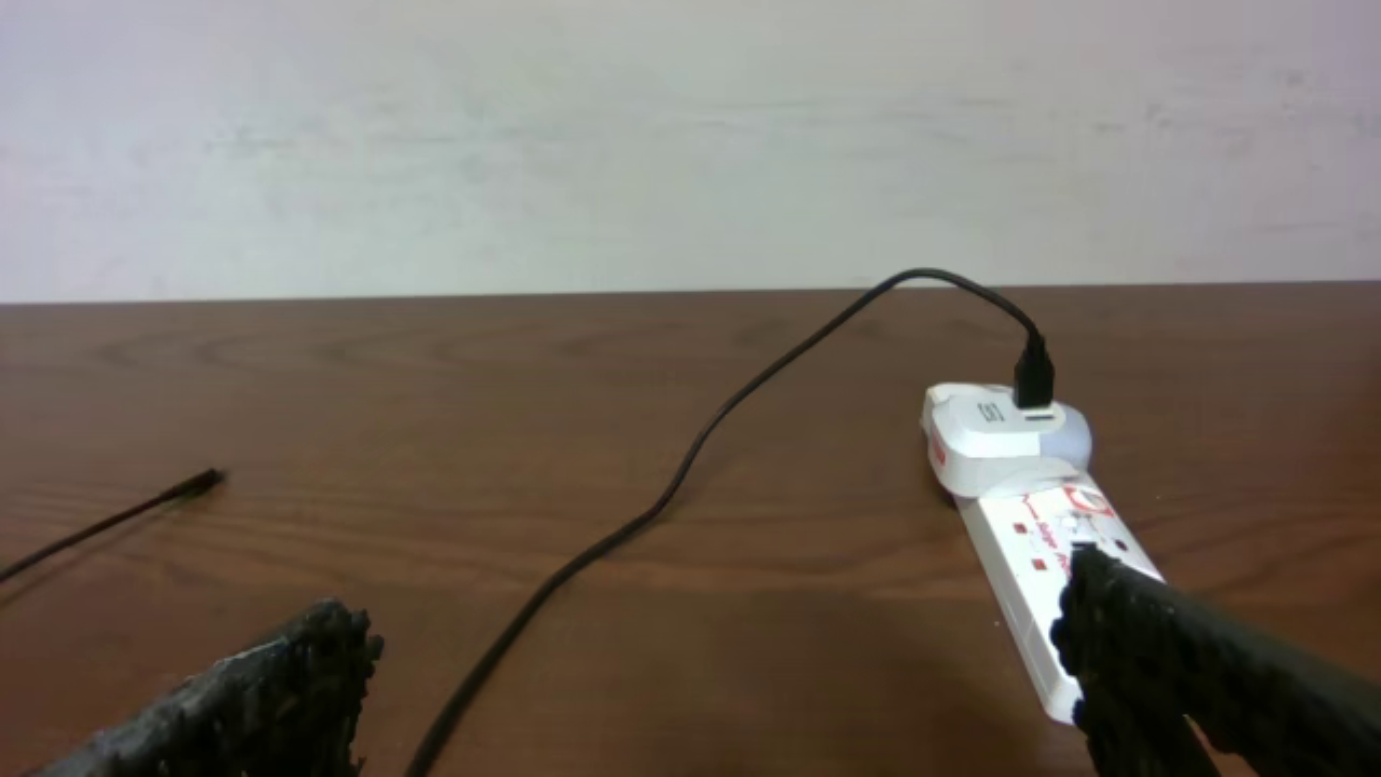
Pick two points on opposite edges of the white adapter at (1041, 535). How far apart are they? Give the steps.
True size ≈ 6.3 cm
Edge pixels: (982, 563), (1109, 504)
Apparent size = √((1109 - 982)² + (563 - 504)²) = 140 px
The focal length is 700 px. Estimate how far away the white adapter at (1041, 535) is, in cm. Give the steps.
Distance from the camera = focal length · true size / apparent size = 700 · 6.3 / 140 = 31.5 cm
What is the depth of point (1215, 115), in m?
0.513
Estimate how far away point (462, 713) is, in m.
0.272
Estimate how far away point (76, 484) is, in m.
0.414
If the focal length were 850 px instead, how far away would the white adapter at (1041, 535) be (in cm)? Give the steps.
Distance from the camera = focal length · true size / apparent size = 850 · 6.3 / 140 = 38.2 cm
